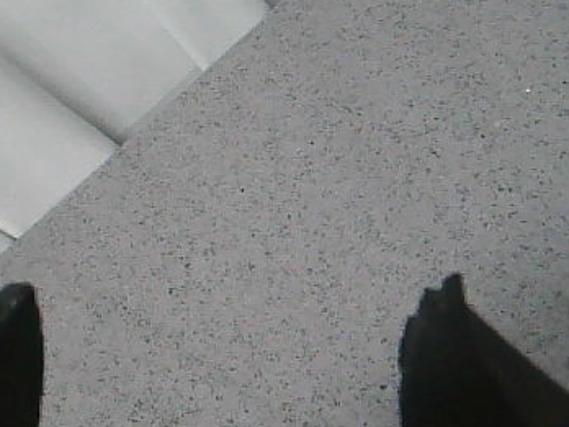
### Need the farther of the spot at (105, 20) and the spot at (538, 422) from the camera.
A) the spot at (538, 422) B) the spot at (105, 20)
B)

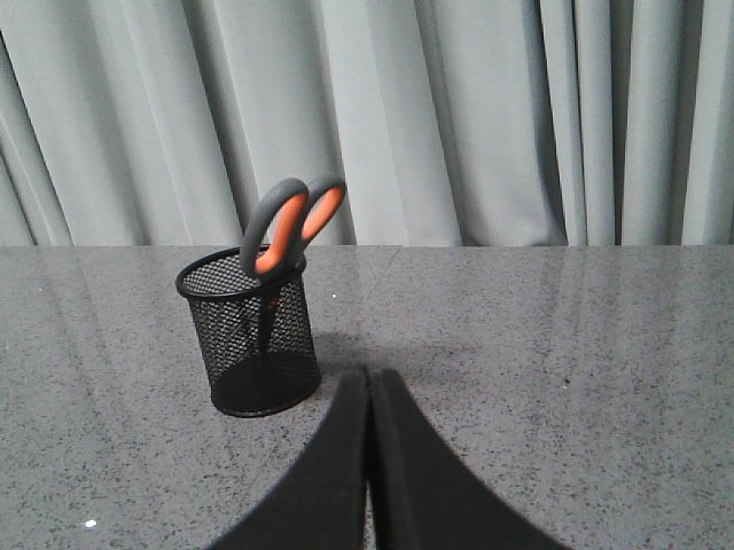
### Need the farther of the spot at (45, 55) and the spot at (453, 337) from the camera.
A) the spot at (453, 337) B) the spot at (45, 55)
B)

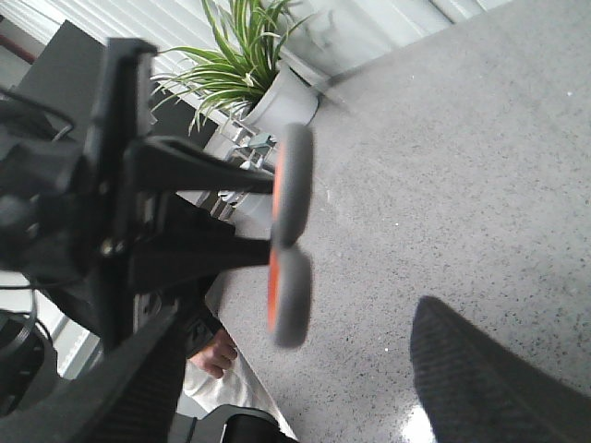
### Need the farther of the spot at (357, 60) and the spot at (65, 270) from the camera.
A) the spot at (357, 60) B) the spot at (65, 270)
A)

